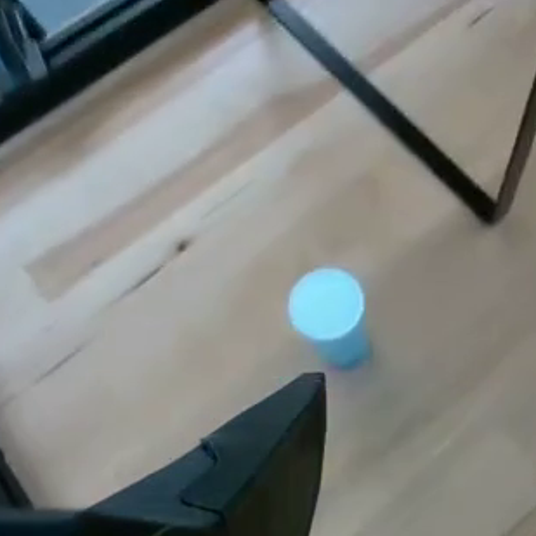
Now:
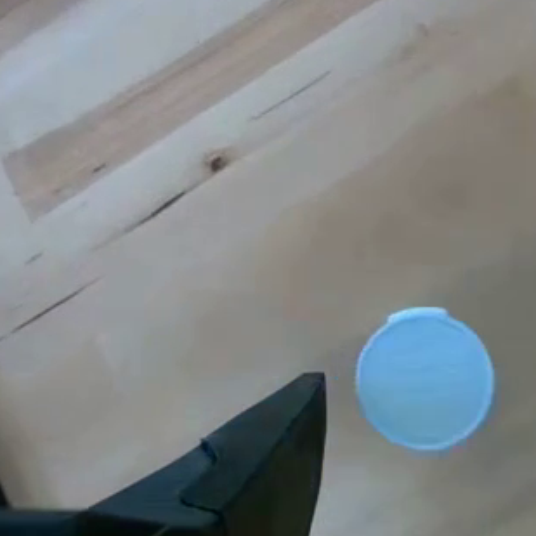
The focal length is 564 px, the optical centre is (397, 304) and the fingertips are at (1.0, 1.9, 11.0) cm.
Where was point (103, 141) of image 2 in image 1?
[100, 244]
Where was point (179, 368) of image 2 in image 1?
[165, 385]
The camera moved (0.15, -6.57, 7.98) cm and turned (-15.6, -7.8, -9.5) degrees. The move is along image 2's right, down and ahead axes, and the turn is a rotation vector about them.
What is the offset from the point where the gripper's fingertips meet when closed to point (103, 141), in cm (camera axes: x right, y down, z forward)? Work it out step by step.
In image 1: (100, 244)
Lens distortion: small
Corrected for the turn = (100, 244) rotated by (15.6, 7.8, 9.5) degrees = (200, 45)
Disparity in x = 200 − 103 = 97 px
Pixels from centre = 200 − 397 = -197 px
Depth = (focal length × move right − pixels from centre × move ahead) ÷ disparity = (564 × 0.15 − (-197) × 7.98) ÷ 97 = (84.6 − (-1572.06)) ÷ 97 = 1656.66 ÷ 97 = 17.1 cm
Right of the camera ≈ -9.1 cm
Down from the camera ≈ -5.0 cm
From the fingertips = (right, down, depth) − fingertips = (-9.1, -5.0, 17.1) − (1.0, 1.9, 11.0) = (-10.1, -6.9, 6.1) cm
Is that point where the fingertips would close? no
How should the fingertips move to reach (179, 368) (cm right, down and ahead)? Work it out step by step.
In image 1: (165, 385)
Lens distortion: small
Corrected for the turn = (165, 385) rotated by (15.6, 7.8, 9.5) degrees = (252, 199)
Disparity in y = 199 − 368 = -169 px
Pixels from centre = 199 − 304 = -105 px
Depth = (focal length × move down − pixels from centre × move ahead) ÷ disparity = (564 × (-6.57) − (-105) × 7.98) ÷ (-169) = (-3705.48 − (-837.9)) ÷ (-169) = -2867.58 ÷ (-169) = 17.0 cm
Right of the camera = (x − centre x) × depth ÷ focal length = (179 − 397) × 17.0 ÷ 564 = -6.6 cm
Down from the camera = (y − centre y) × depth ÷ focal length = (368 − 304) × 17.0 ÷ 564 = 1.9 cm
From the fingertips = (right, down, depth) − fingertips = (-6.6, 1.9, 17.0) − (1.0, 1.9, 11.0) = (-7.6, 0.0, 6.0) cm
Is that point where the fingertips would close? no
